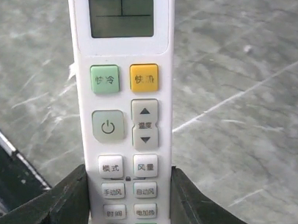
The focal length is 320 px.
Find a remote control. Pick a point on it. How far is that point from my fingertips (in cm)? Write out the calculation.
Where the fingertips would meet: at (130, 172), depth ~ 14.9 cm
Remote control: at (123, 68), depth ~ 11.3 cm
Ahead = object depth - fingertip depth = 11.3 - 14.9 = -3.6 cm
Right of the fingertips ~ -0.1 cm
Down from the fingertips ~ -4.1 cm
Straight-line distance = sqrt(ahead**2 + right**2 + down**2) = sqrt((-3.6)**2 + (-0.1)**2 + (-4.1)**2) = 5.5 cm
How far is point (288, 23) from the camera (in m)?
0.235
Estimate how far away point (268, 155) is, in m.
0.249
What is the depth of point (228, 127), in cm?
25.9
